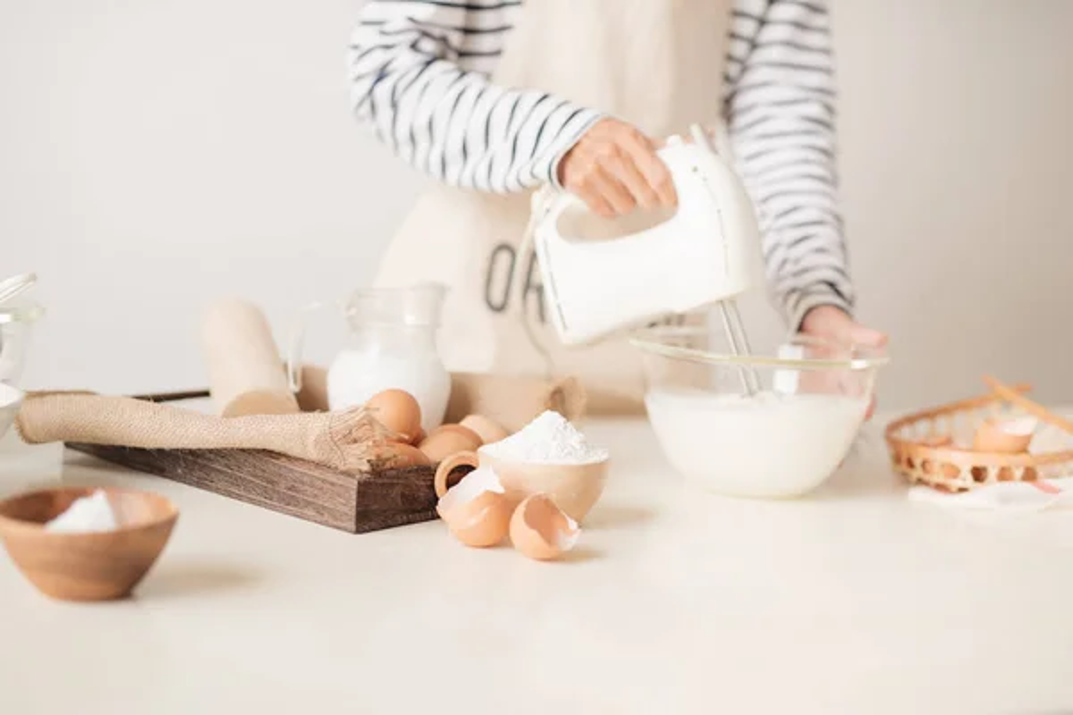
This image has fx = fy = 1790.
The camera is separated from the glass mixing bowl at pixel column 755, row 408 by 1.52 meters.
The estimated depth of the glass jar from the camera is 1.63 meters.
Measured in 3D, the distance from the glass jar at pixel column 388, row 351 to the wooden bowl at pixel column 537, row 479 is 0.30 meters.
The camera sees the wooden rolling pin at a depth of 1.68 meters.
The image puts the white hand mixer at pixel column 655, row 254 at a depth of 1.56 meters.
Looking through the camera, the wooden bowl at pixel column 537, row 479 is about 1.38 meters away.
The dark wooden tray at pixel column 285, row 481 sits 1.44 meters from the camera.
